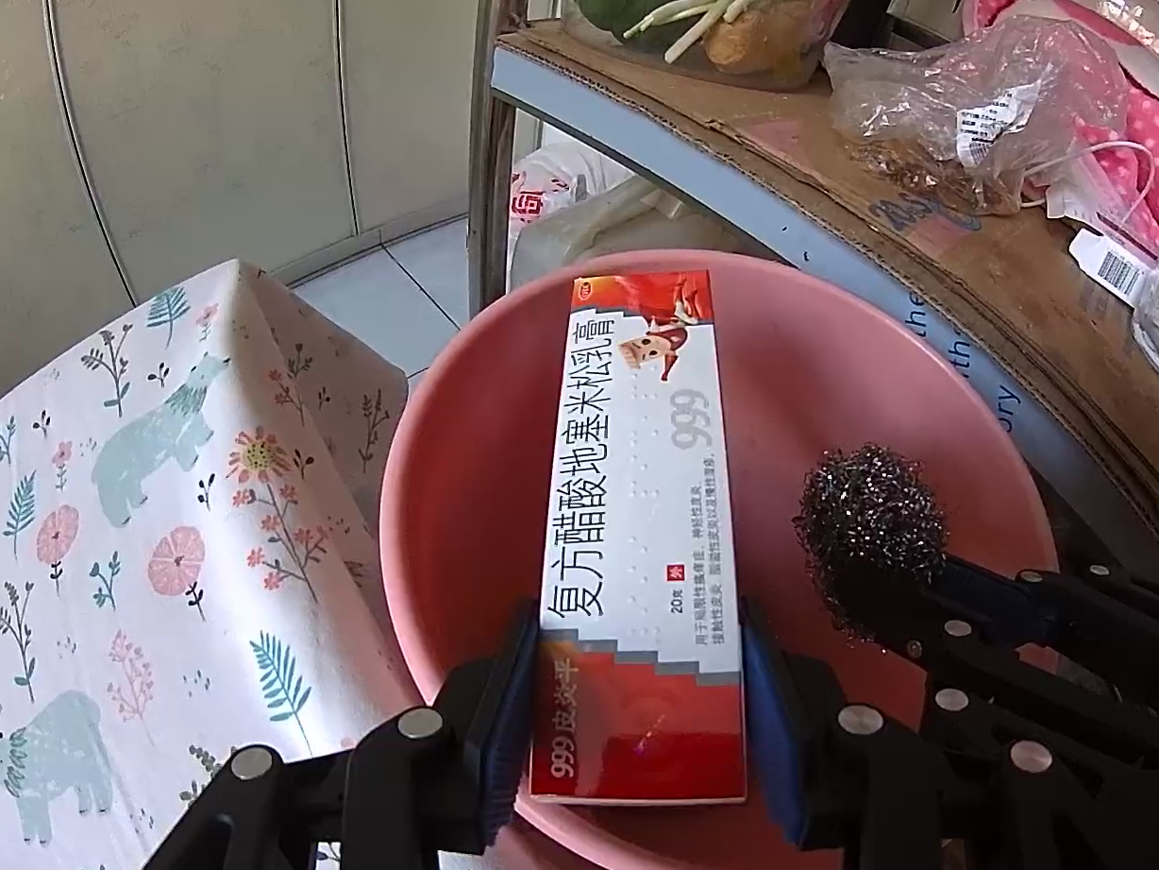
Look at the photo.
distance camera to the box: 0.104 m
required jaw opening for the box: 0.038 m
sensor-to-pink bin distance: 0.250 m
